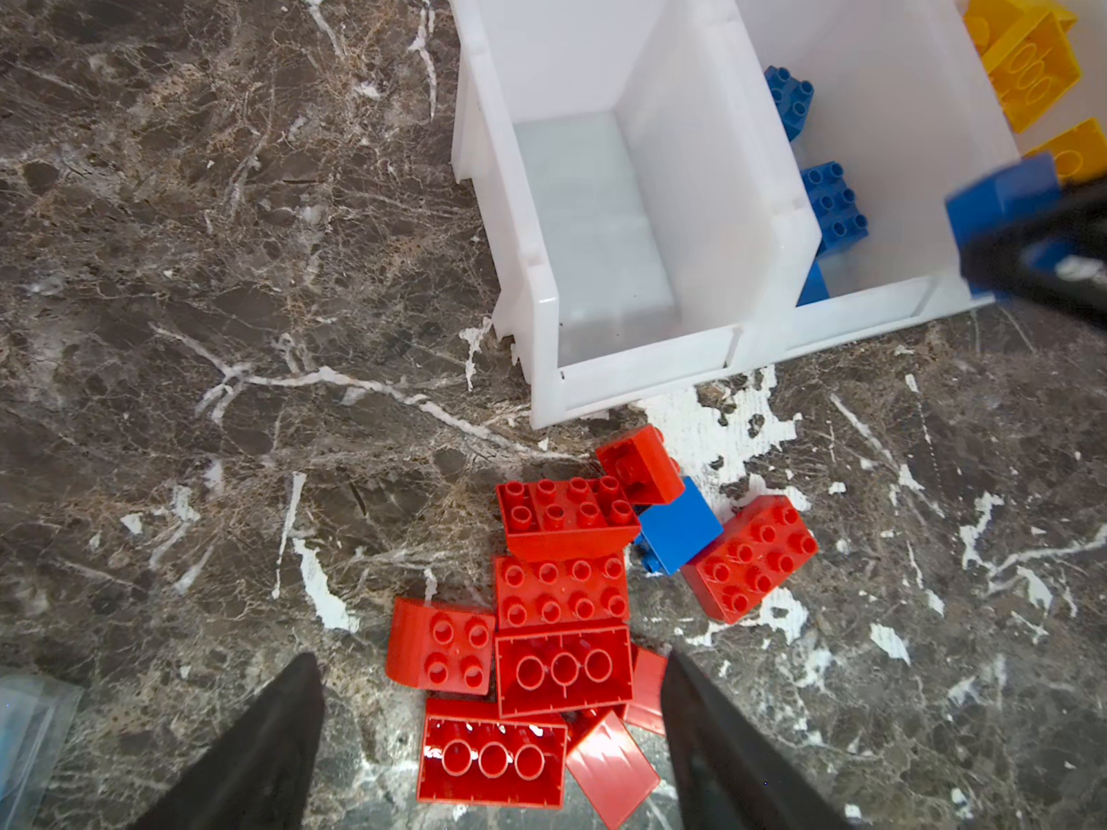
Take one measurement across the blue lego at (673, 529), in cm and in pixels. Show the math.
Physical size: about 4.1 cm
Opposite edges: (643, 554), (705, 503)
Size in pixels = sqrt((705 - 643)^2 + (554 - 503)^2) = 80 px
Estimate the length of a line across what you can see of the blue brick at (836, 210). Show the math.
Physical size: about 4.9 cm
Opposite edges: (828, 163), (844, 250)
Size in pixels = sqrt((844 - 828)^2 + (250 - 163)^2) = 88 px
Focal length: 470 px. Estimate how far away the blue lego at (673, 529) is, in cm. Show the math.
Depth = focal length * physical size / size in pixels = 470 * 4.1 / 80 = 24.1 cm
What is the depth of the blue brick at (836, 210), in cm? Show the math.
Depth = focal length * physical size / size in pixels = 470 * 4.9 / 88 = 26.2 cm
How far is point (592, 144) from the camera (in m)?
0.281
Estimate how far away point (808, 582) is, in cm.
25.7
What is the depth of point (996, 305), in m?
0.307
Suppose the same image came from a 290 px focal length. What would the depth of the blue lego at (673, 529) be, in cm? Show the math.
Depth = focal length * physical size / size in pixels = 290 * 4.1 / 80 = 14.9 cm
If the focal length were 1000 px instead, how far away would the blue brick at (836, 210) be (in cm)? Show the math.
Depth = focal length * physical size / size in pixels = 1000 * 4.9 / 88 = 55.7 cm
